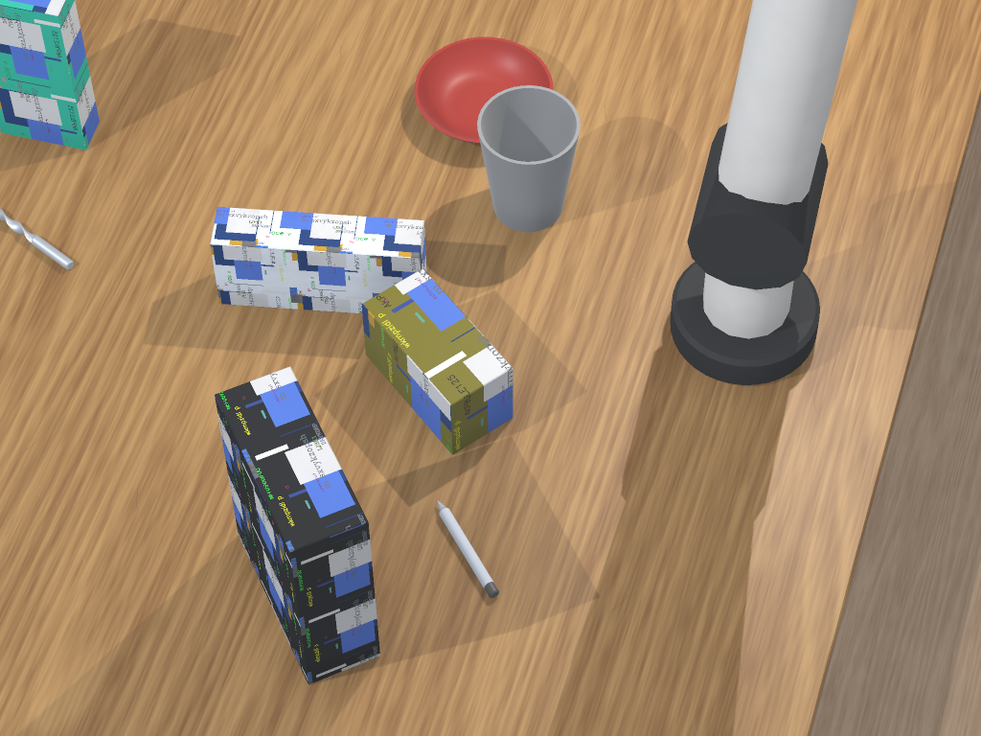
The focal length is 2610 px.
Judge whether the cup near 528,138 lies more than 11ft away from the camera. no
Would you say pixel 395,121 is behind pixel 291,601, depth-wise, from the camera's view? yes
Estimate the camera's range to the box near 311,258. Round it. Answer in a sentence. In this image, the depth of the box near 311,258 is roughly 7ft.
